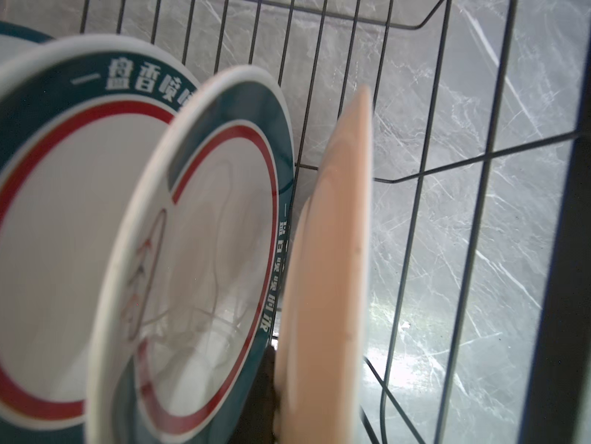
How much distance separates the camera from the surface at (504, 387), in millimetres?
241 mm
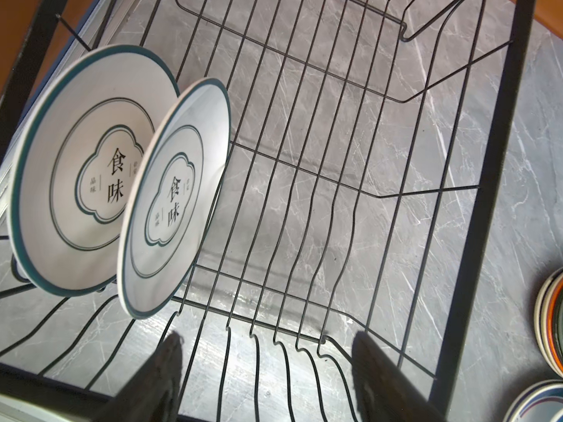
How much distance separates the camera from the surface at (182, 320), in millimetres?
293 mm
